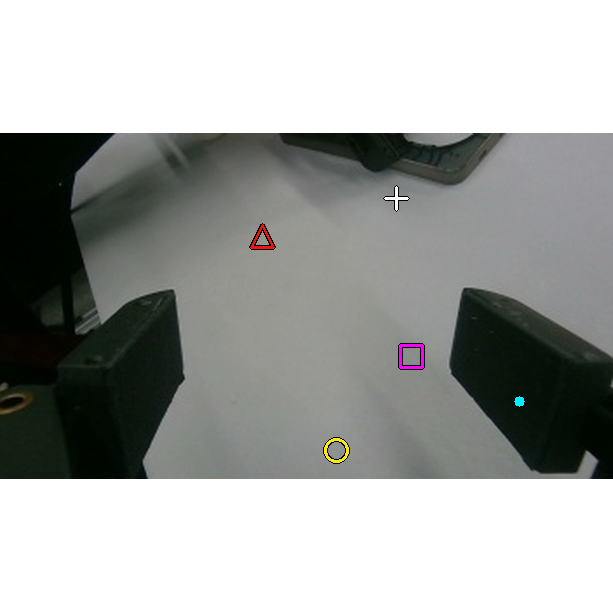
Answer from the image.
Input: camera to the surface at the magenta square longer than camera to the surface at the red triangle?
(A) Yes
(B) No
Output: B
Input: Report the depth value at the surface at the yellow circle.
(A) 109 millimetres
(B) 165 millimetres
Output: B
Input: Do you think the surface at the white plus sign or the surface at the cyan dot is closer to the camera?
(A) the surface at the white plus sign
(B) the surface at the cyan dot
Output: B
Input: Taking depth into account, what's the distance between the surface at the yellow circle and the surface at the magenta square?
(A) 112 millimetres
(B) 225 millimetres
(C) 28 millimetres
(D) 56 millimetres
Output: D
